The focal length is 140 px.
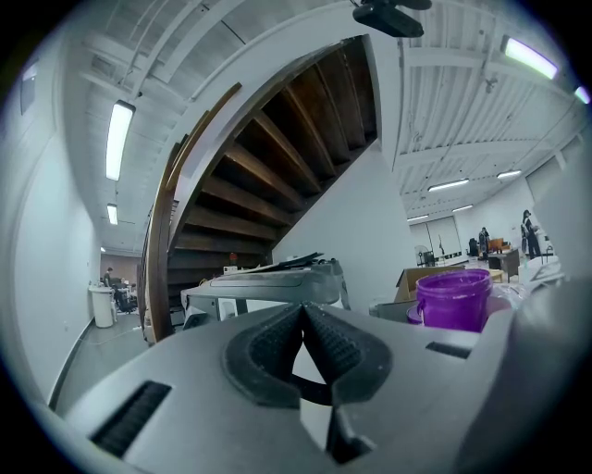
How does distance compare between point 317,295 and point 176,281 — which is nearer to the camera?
point 317,295

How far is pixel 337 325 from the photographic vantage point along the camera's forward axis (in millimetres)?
70

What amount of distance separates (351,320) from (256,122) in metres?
0.97

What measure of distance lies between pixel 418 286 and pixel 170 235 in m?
1.38

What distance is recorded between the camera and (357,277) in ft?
4.57

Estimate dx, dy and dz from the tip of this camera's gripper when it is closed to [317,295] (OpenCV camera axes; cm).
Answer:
(4.8, 12.2, 27.6)

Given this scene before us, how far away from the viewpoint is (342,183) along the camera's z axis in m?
1.54

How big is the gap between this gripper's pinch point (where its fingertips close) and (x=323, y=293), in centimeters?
32.8

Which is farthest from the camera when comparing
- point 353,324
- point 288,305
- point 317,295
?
point 317,295

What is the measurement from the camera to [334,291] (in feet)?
1.51

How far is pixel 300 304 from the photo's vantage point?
0.11 m

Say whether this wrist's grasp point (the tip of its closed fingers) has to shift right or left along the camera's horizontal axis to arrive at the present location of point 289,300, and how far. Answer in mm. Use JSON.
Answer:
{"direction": "left", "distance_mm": 31}

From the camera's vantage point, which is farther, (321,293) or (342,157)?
(342,157)

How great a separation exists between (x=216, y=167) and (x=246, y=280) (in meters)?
0.79

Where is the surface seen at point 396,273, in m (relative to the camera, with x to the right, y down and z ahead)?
(1.019, 0.395, 1.257)

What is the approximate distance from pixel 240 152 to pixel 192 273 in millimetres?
1243

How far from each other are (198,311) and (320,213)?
1.47 m

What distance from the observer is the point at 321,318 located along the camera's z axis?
8.4 centimetres

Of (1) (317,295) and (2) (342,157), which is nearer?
(1) (317,295)

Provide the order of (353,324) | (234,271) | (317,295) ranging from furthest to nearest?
(234,271) > (317,295) > (353,324)

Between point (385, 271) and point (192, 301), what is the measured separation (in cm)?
157.4

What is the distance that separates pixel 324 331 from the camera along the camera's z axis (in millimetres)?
75

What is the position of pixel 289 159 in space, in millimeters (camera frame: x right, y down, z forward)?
(-67, -605, 1029)

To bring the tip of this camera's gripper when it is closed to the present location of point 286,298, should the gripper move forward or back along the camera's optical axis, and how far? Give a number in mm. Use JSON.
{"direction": "forward", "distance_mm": 253}

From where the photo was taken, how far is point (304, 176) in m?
1.28

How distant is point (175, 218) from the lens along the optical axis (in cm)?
83.3

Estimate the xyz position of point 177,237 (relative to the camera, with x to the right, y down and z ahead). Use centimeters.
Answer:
(-90.0, 1.3, 84.8)
